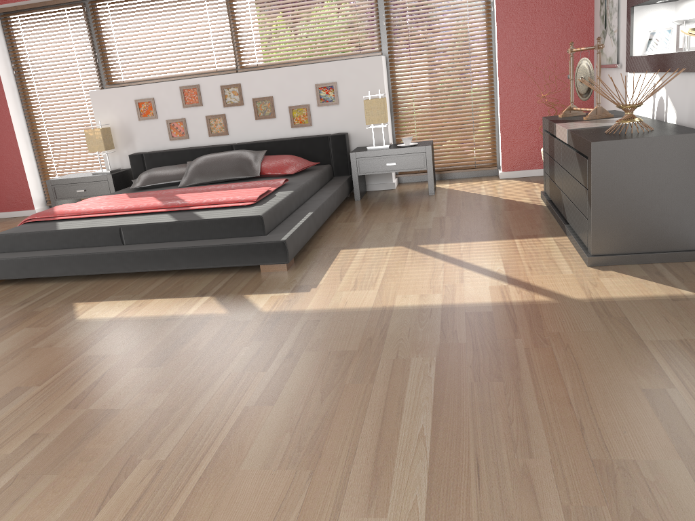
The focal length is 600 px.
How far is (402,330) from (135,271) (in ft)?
6.22

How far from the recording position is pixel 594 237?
2941 mm

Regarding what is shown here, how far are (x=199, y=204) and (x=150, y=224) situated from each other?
0.39 m

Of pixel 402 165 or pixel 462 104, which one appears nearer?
pixel 402 165

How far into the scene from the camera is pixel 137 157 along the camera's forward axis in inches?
229

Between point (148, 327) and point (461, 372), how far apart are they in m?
1.52

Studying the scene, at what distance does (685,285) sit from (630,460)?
1367 mm

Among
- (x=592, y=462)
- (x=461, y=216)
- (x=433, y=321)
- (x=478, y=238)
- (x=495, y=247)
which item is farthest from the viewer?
(x=461, y=216)

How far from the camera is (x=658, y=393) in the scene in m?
1.81

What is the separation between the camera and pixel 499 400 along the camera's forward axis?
1.87m

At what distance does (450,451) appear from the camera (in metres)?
1.64

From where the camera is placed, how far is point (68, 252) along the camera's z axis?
12.2ft

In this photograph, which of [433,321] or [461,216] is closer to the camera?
[433,321]

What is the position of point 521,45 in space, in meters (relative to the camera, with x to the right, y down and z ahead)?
(1.51, -1.87, 5.21)

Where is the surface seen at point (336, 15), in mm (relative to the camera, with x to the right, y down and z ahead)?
(-97, -2259, 5558)

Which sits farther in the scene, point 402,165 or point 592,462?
point 402,165

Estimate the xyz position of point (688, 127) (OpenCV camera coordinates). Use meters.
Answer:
(1.66, -0.65, 2.93)

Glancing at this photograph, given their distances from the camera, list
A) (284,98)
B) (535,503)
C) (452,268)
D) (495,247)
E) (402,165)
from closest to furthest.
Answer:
(535,503) → (452,268) → (495,247) → (402,165) → (284,98)

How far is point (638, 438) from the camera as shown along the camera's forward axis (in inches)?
63.3

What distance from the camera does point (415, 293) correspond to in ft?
9.42

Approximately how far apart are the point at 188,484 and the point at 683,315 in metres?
1.89

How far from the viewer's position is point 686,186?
280 centimetres

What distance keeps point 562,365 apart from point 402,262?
4.73ft
